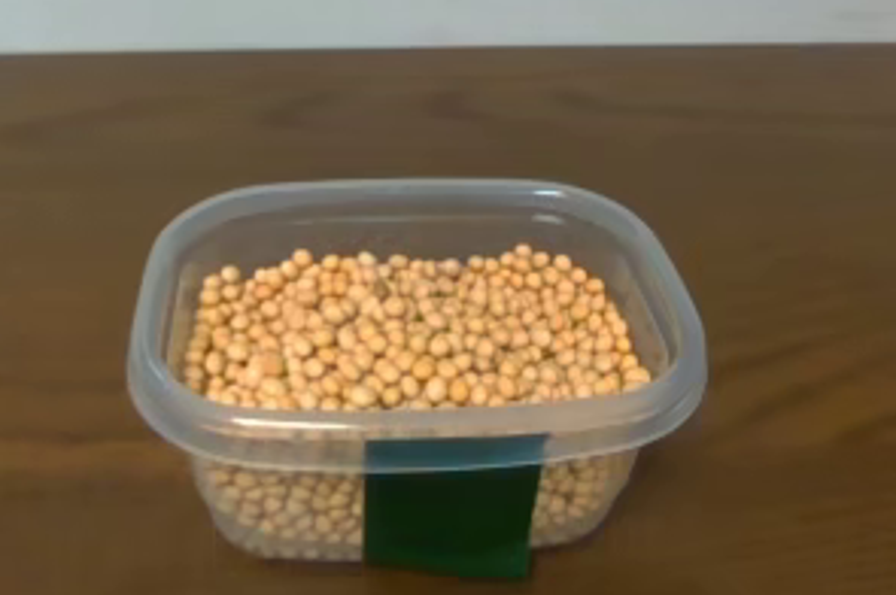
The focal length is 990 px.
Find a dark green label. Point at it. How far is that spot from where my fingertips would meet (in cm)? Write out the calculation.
Where the fingertips would meet: at (398, 557), depth ≈ 9.5 cm
Dark green label: at (448, 520), depth ≈ 27.4 cm
Forward = object depth - fingertip depth = 27.4 - 9.5 = 17.9 cm
Right of the fingertips ≈ 1.3 cm
Down from the fingertips ≈ 5.6 cm
Straight-line distance = √(forward² + right² + down²) = √(17.9² + 1.3² + 5.6²) = 18.8 cm
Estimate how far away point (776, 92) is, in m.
0.58
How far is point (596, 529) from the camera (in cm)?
30.4
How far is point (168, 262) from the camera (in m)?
0.30
